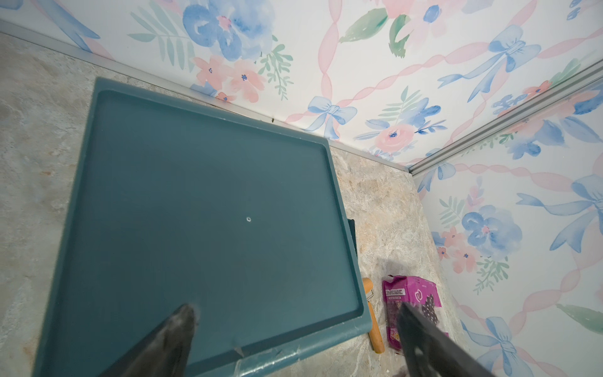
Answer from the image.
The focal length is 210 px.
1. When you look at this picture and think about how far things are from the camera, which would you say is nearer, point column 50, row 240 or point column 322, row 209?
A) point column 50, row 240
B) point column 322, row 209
B) point column 322, row 209
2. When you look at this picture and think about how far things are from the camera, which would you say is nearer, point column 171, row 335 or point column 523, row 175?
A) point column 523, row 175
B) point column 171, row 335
B) point column 171, row 335
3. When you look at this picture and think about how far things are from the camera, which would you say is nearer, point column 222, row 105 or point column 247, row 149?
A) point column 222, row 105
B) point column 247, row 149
B) point column 247, row 149
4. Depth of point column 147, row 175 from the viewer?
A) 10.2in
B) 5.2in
B) 5.2in
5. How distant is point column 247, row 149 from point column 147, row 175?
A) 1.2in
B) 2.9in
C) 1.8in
B) 2.9in
